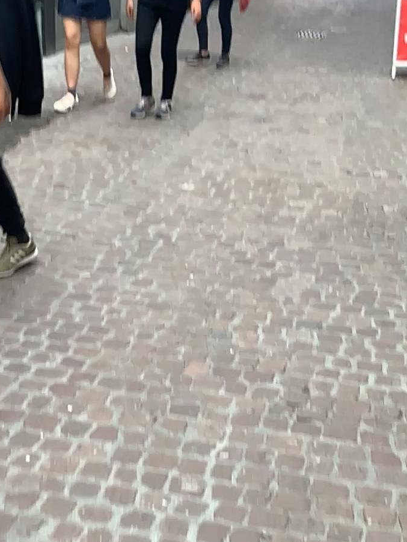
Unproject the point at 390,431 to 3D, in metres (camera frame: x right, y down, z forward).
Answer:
(0.58, 0.50, 3.00)

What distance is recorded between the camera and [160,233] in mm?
4716

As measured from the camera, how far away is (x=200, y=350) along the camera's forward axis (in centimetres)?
350

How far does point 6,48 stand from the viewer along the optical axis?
3.43m

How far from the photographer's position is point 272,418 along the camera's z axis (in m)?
3.04

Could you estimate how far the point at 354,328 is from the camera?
3769 mm

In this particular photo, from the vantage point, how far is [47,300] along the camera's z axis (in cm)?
387

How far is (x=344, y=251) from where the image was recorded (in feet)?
15.1

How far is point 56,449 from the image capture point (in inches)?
110

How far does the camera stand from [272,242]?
15.3 feet
